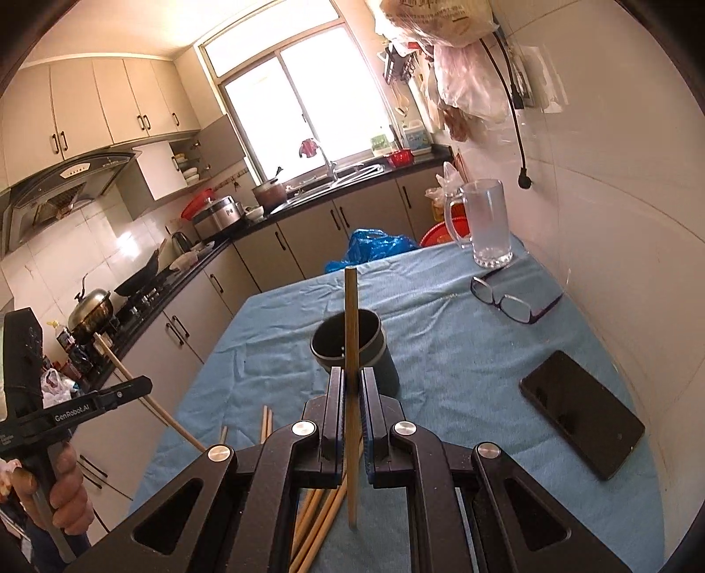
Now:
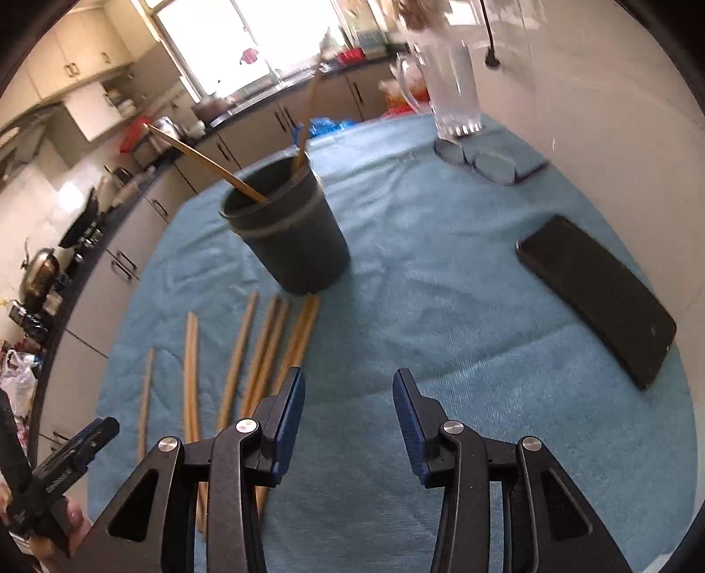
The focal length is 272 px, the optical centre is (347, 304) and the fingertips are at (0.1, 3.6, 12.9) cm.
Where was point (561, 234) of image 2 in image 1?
[556, 365]
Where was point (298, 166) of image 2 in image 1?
[374, 329]
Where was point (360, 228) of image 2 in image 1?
[408, 361]
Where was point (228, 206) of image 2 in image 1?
[317, 343]
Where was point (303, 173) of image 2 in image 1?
[376, 334]
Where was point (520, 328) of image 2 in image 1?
[512, 441]
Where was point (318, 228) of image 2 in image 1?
[381, 371]
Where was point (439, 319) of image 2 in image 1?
[456, 435]
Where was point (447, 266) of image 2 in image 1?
[467, 397]
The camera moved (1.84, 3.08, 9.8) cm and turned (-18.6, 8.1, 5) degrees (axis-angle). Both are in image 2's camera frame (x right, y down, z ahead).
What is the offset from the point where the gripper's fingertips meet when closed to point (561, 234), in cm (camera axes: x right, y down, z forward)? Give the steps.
Match in image 1: (556, 365)
Lens distortion: too large to triangulate
Depth ≈ 17.5 cm
Right of the camera ≈ 18.5 cm
Down from the camera ≈ -6.1 cm
From the fingertips = (right, down, depth) - fingertips = (18.5, -6.1, 17.5) - (0.1, 3.6, 12.9) = (18.4, -9.7, 4.6) cm
Between the fingers? no
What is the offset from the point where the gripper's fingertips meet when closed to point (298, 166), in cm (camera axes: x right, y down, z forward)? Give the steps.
Match in image 1: (374, 329)
Lens distortion: too large to triangulate
Depth ≈ 18.0 cm
Right of the camera ≈ -3.6 cm
Down from the camera ≈ -10.2 cm
From the fingertips = (right, down, depth) - fingertips = (-3.6, -10.2, 18.0) - (0.1, 3.6, 12.9) = (-3.7, -13.8, 5.1) cm
Between the fingers? no
